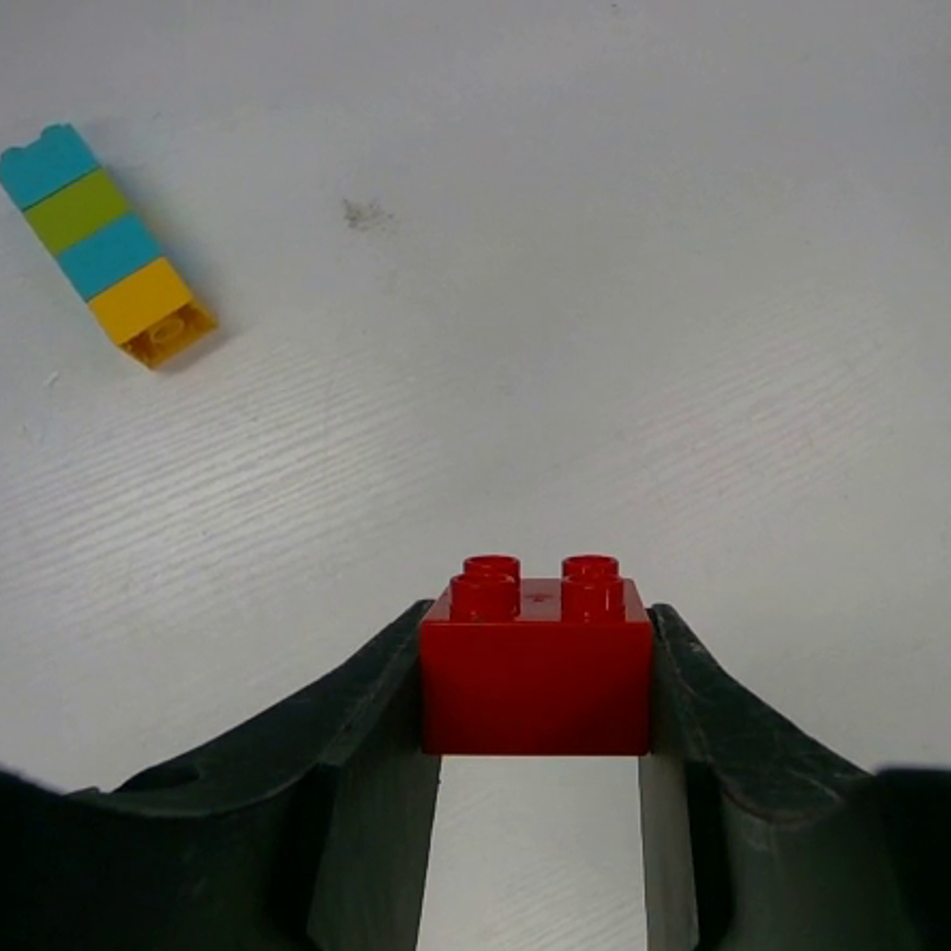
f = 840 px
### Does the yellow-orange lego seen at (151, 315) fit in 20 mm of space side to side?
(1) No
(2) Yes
(1)

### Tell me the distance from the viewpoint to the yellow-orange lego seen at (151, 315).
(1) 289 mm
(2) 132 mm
(1)

